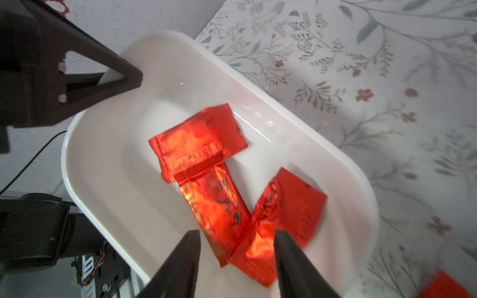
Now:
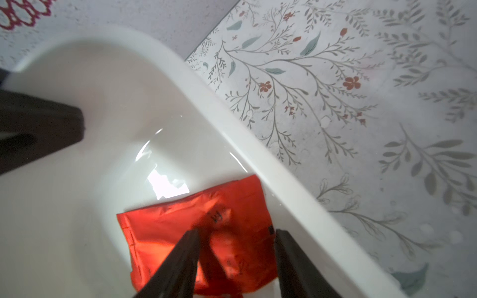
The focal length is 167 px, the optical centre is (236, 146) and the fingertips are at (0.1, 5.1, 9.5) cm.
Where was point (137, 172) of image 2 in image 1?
[159, 117]
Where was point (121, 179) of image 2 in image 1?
[148, 125]
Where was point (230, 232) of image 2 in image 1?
[215, 129]
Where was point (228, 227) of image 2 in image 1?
[214, 127]
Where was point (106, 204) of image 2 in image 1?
[140, 142]
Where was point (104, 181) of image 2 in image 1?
[139, 126]
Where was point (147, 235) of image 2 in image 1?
[168, 144]
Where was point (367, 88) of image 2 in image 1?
[286, 65]
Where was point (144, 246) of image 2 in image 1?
[167, 152]
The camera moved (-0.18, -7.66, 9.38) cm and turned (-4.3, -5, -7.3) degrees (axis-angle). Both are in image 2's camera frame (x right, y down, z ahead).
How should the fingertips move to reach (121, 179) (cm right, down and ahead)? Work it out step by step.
Match in image 1: (148, 125)
Lens distortion: small
Without the rotation = (148, 125) rotated by (4.3, 5, 7.3) degrees = (169, 103)
Disparity in y = 103 - 179 = -76 px
Pixels from centre = 103 - 146 = -43 px
Depth = (focal length * move down - pixels from centre * move ahead) / disparity = (167 * (-7.66) - (-43) * 9.38) / (-76) = (-1279.22 - (-403.34)) / (-76) = -875.88 / (-76) = 11.5 cm
Right of the camera = (x - centre x) * depth / focal length = (121 - 236) * 11.5 / 167 = -7.9 cm
Down from the camera = (y - centre y) * depth / focal length = (179 - 146) * 11.5 / 167 = 2.3 cm
From the fingertips = (right, down, depth) - fingertips = (-7.9, 2.3, 11.5) - (0.1, 5.1, 9.5) = (-8.0, -2.8, 2.0) cm
Would the fingertips close on that exact spot? no
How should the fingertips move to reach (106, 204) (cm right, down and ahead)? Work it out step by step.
Match in image 1: (140, 142)
Lens distortion: small
Without the rotation = (140, 142) rotated by (4.3, 5, 7.3) degrees = (160, 119)
Disparity in y = 119 - 204 = -85 px
Pixels from centre = 119 - 146 = -27 px
Depth = (focal length * move down - pixels from centre * move ahead) / disparity = (167 * (-7.66) - (-27) * 9.38) / (-85) = (-1279.22 - (-253.26)) / (-85) = -1025.96 / (-85) = 12.1 cm
Right of the camera: about -9.5 cm
Down from the camera: about 4.0 cm
From the fingertips = (right, down, depth) - fingertips = (-9.5, 4.0, 12.1) - (0.1, 5.1, 9.5) = (-9.6, -1.1, 2.6) cm
Would the fingertips close on that exact spot? no
